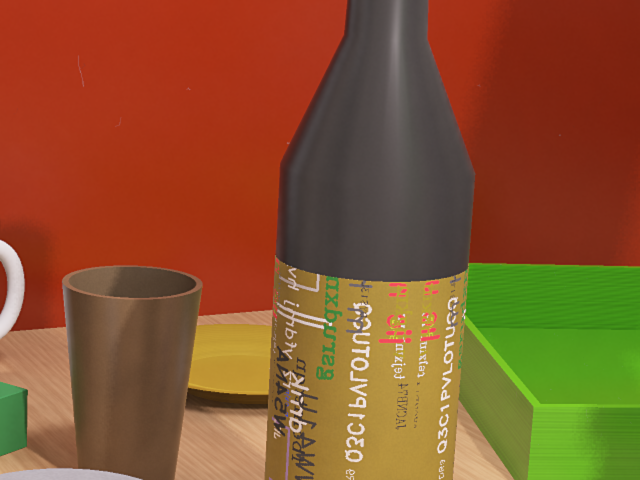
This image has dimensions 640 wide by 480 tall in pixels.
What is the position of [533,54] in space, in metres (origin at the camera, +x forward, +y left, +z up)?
(1.199, -0.156, 0.136)

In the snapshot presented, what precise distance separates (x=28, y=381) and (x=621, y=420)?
35.0cm

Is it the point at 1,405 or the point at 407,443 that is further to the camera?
the point at 1,405

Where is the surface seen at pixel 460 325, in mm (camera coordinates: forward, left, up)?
(635, -54, -33)

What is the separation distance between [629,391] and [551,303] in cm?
14.0

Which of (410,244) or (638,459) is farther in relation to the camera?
(638,459)

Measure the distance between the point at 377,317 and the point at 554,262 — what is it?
65.9cm

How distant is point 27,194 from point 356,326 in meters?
0.48

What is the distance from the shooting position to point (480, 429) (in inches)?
35.86

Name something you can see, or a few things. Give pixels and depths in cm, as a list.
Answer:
- cup (130, 365): 76.9 cm

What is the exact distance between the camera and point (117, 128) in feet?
3.48

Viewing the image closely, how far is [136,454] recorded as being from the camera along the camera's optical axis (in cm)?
78.4

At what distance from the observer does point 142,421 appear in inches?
30.67

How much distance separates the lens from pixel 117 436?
0.78 metres

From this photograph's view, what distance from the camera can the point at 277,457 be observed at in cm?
64.2

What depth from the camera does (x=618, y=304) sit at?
1124 millimetres

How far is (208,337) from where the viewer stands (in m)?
1.02

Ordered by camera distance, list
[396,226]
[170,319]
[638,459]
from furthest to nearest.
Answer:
[638,459]
[170,319]
[396,226]
